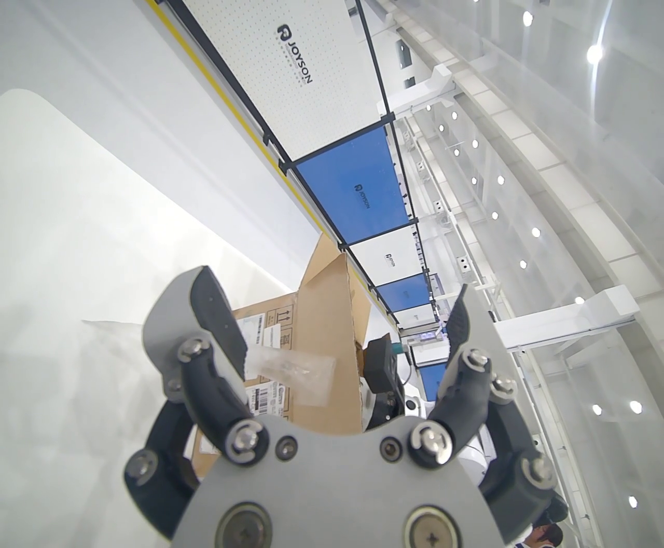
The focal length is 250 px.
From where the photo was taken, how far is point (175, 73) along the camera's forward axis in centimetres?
141.2

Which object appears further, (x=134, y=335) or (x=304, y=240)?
(x=304, y=240)

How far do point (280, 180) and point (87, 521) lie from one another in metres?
2.526

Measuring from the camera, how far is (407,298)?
494.7 centimetres

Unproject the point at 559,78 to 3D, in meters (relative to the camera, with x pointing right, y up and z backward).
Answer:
(3.878, 3.461, -3.918)

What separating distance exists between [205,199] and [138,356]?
1.347 meters

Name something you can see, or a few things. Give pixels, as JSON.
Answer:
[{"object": "small clear strip", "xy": [291, 369]}]

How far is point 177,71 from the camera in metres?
1.427

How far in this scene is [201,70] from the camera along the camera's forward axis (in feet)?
5.426

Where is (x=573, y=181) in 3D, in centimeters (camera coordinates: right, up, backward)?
(467.2, 184.8, -463.6)

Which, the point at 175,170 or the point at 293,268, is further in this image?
the point at 293,268

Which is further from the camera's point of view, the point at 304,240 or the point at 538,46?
the point at 538,46

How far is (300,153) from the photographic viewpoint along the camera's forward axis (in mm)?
2390

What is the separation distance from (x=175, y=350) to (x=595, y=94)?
19.881 feet

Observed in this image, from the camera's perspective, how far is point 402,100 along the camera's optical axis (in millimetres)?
5987

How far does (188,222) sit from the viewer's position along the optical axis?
1.407 feet

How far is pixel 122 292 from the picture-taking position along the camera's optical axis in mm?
298

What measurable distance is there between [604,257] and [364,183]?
15.520 ft
